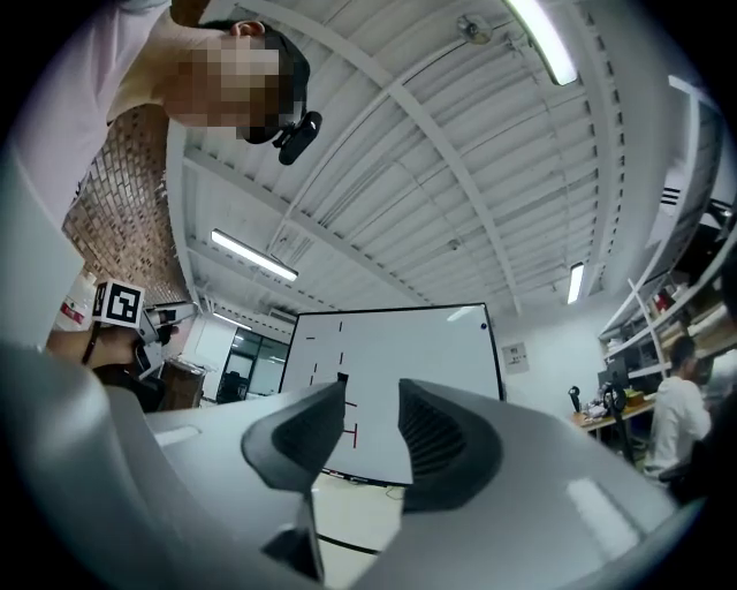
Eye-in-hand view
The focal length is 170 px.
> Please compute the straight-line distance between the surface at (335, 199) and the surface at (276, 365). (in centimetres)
671.5
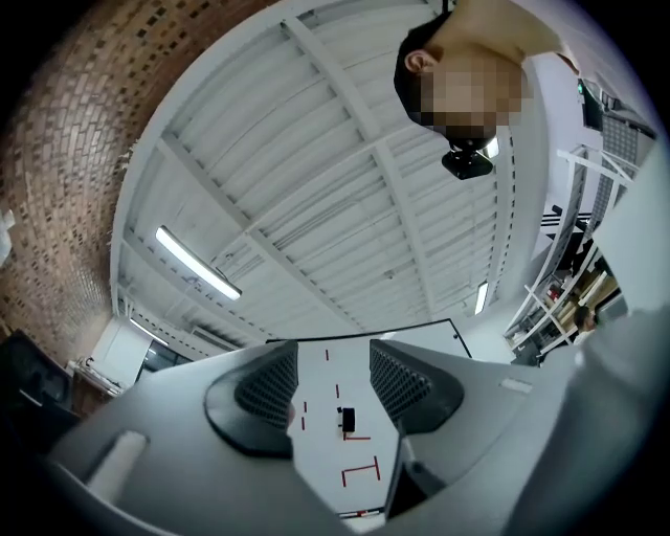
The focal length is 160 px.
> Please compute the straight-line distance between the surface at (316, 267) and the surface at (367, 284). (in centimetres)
89.0
